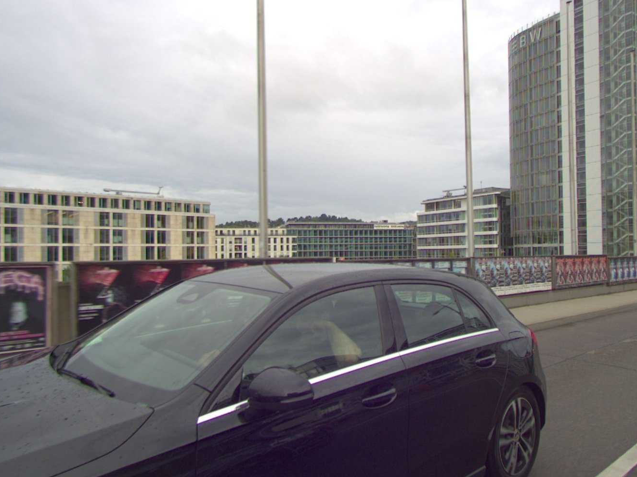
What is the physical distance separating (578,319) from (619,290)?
7033 mm

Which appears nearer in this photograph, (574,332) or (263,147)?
(263,147)

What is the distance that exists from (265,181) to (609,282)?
13130mm

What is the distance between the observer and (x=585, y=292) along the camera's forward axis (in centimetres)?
1403

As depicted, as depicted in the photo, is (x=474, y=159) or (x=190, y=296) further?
(x=474, y=159)

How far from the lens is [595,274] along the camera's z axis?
14444 millimetres

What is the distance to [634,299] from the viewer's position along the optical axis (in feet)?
42.2

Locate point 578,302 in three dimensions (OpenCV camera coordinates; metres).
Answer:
(6.69, 1.58, 12.18)

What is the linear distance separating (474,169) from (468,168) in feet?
0.50

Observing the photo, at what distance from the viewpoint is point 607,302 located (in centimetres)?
1203

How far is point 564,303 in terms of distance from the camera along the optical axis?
39.3 feet

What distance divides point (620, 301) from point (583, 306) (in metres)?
2.09

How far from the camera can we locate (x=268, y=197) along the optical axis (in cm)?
746

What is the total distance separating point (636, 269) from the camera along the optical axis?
16.7 metres

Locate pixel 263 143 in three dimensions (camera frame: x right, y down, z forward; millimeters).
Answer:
(-855, -1424, 7438)

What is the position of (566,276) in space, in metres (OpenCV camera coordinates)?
(6.83, 1.01, 13.06)

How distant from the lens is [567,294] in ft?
43.4

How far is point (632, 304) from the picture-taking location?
12245 mm

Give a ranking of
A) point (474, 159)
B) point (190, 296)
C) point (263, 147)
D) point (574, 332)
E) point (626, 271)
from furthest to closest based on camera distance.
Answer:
point (626, 271)
point (474, 159)
point (574, 332)
point (263, 147)
point (190, 296)

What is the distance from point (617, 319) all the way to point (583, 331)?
225 cm

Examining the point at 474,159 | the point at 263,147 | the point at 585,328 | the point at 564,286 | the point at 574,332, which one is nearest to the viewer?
the point at 263,147

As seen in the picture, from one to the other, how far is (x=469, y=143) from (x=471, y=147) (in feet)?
0.44
